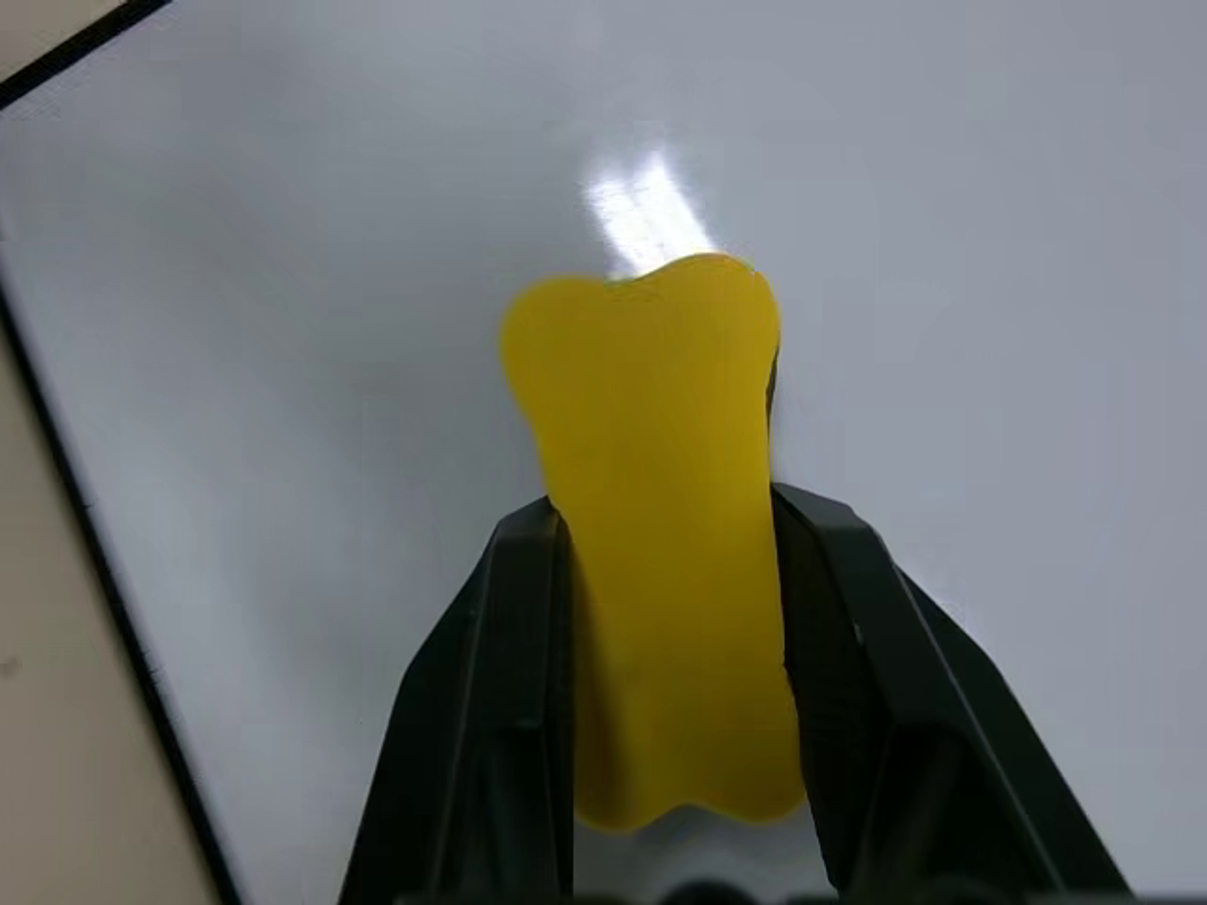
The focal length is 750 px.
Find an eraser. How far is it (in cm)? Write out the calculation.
Position in the image: (661, 549)
Edge pixels: (636, 279), (673, 807)
Span in pixels = √((673 − 636)² + (807 − 279)²) = 529 px
True span ≈ 6.2 cm
Distance = focal length × true span ÷ span in pixels = 750 × 6.2 ÷ 529 = 8.8 cm
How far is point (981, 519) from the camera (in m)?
0.101
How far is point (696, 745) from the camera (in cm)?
8.4
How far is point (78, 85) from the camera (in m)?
0.126
